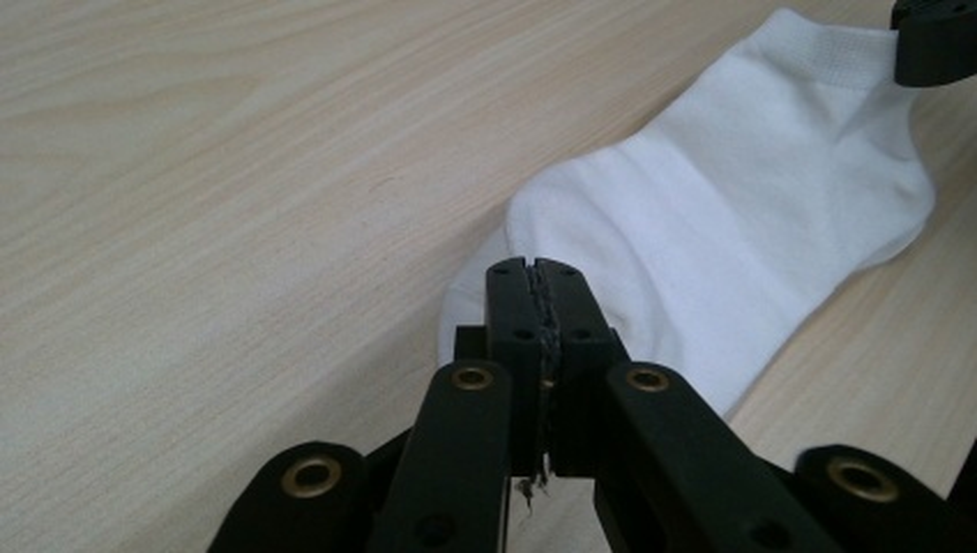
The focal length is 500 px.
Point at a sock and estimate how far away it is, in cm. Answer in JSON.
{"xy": [717, 217], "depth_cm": 16.1}
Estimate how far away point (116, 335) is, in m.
0.125
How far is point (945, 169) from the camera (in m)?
0.211
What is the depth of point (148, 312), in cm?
12.9
